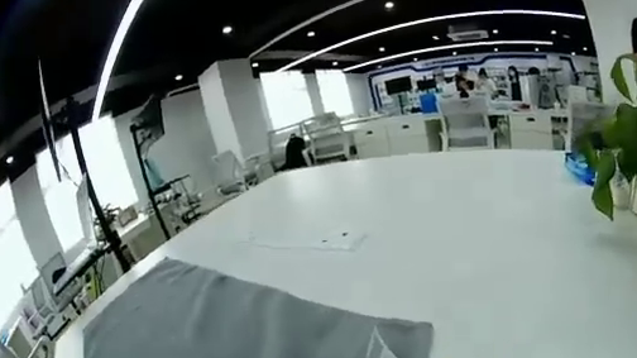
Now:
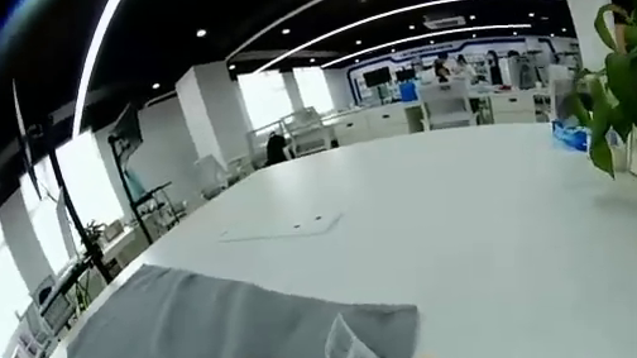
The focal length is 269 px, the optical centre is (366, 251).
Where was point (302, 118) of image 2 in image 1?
[322, 121]
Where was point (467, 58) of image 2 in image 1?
[488, 72]
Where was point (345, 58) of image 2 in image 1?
[368, 64]
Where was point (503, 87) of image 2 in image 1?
[522, 106]
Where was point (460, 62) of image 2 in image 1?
[481, 76]
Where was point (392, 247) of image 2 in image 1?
[413, 269]
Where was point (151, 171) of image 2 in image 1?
[169, 161]
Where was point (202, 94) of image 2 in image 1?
[225, 89]
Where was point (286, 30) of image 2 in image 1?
[311, 33]
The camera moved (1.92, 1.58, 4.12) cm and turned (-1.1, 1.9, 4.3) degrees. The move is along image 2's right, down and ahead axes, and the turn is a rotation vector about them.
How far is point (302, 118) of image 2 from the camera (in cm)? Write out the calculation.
Match in image 1: (322, 121)
Lens distortion: too large to triangulate
Depth: about 263.9 cm
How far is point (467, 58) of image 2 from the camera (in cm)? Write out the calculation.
Match in image 1: (488, 72)
Lens distortion: too large to triangulate
Depth: about 455.3 cm
